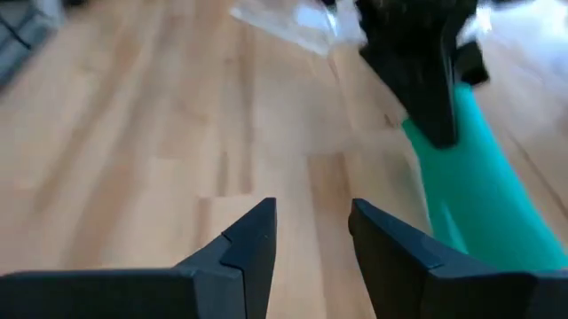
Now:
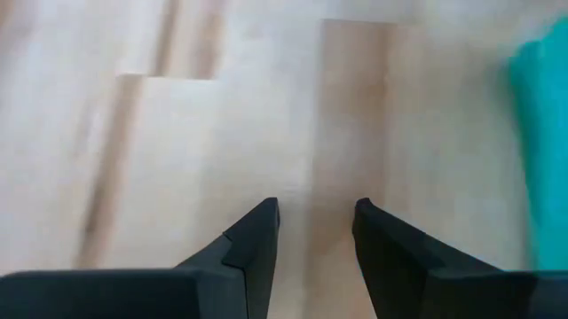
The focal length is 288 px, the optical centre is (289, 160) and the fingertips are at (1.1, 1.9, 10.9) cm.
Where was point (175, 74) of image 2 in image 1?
[230, 194]
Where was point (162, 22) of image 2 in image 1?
[220, 162]
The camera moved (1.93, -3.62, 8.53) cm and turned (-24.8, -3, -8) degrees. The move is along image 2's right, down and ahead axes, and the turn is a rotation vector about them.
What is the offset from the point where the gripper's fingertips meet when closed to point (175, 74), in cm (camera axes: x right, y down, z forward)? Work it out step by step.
Same point in image 1: (230, 194)
Lens distortion: small
With the camera's turn undone = (230, 194) rotated by (24.8, 3, 8) degrees = (248, 59)
Shift in x = 248 - 175 = 73 px
Pixels from centre = 248 - 289 = -41 px
Depth = (focal length * move right - pixels from centre * move ahead) / shift = (288 * 1.93 - (-41) * 8.53) / 73 = (555.84 - (-349.73)) / 73 = 905.57 / 73 = 12.4 cm
Right of the camera = (x - centre x) * depth / focal length = (175 - 289) * 12.4 / 288 = -4.9 cm
Down from the camera = (y - centre y) * depth / focal length = (74 - 160) * 12.4 / 288 = -3.7 cm
Offset = (right, down, depth) - fingertips = (-4.9, -3.7, 12.4) - (1.1, 1.9, 10.9) = (-6.0, -5.6, 1.5) cm
If I closed now, would that point be between the fingertips? no
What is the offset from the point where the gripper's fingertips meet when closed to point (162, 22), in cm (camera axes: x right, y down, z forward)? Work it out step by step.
Same point in image 1: (220, 162)
Lens distortion: small
With the camera's turn undone = (220, 162) rotated by (24.8, 3, 8) degrees = (239, 20)
Shift in x = 239 - 162 = 77 px
Pixels from centre = 239 - 289 = -50 px
Depth = (focal length * move right - pixels from centre * move ahead) / shift = (288 * 1.93 - (-50) * 8.53) / 77 = (555.84 - (-426.5)) / 77 = 982.34 / 77 = 12.8 cm
Right of the camera = (x - centre x) * depth / focal length = (162 - 289) * 12.8 / 288 = -5.6 cm
Down from the camera = (y - centre y) * depth / focal length = (22 - 160) * 12.8 / 288 = -6.1 cm
Offset = (right, down, depth) - fingertips = (-5.6, -6.1, 12.8) - (1.1, 1.9, 10.9) = (-6.7, -8.0, 1.9) cm
If I closed now, would that point be between the fingertips? no
